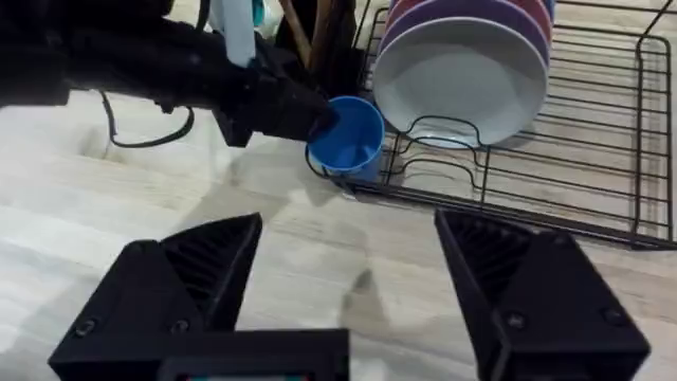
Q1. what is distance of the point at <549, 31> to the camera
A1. 374 mm.

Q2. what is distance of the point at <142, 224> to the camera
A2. 497 mm.

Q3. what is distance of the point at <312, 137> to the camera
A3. 335 mm.

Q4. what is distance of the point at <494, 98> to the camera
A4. 418 mm.

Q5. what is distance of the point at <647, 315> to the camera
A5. 397 mm.

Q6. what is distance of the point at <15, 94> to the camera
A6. 225 mm.

